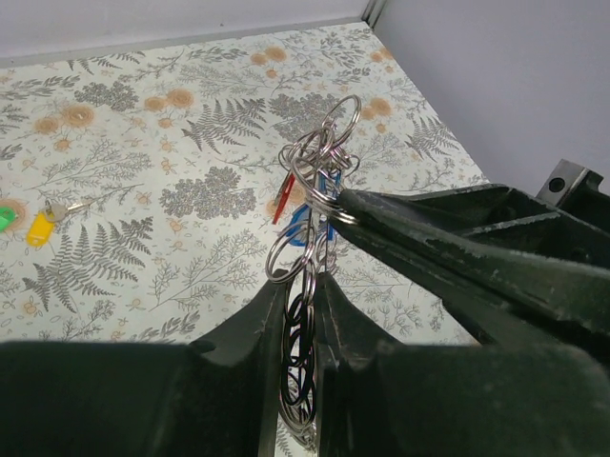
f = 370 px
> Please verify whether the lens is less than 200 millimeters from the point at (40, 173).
no
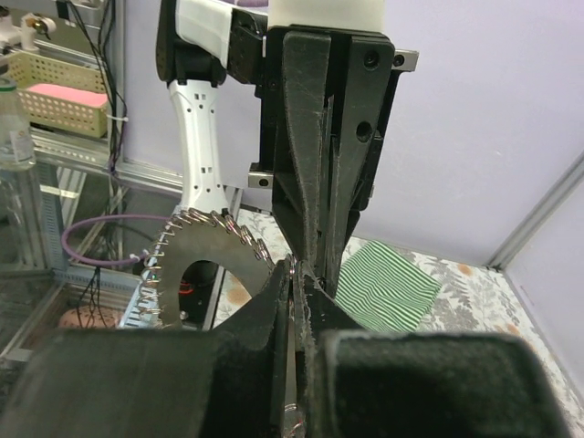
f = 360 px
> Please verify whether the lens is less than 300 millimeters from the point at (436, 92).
no
